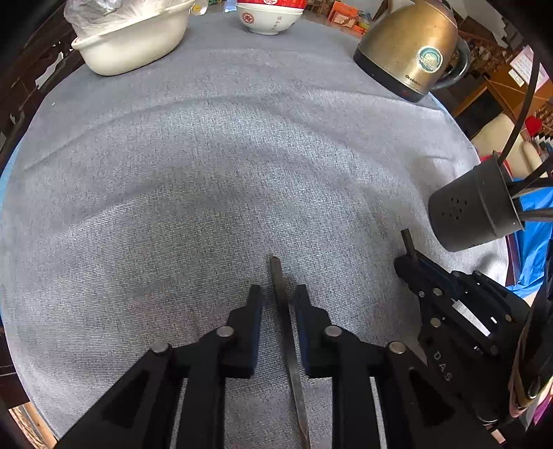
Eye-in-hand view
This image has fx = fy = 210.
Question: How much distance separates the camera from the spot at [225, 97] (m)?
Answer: 0.167

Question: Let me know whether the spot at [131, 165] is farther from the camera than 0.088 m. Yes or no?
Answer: Yes.

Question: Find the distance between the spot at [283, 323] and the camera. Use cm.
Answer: 12.5

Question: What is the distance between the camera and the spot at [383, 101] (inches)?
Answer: 9.1

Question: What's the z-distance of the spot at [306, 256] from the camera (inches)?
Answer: 5.5

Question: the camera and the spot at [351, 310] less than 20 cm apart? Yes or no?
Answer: Yes.

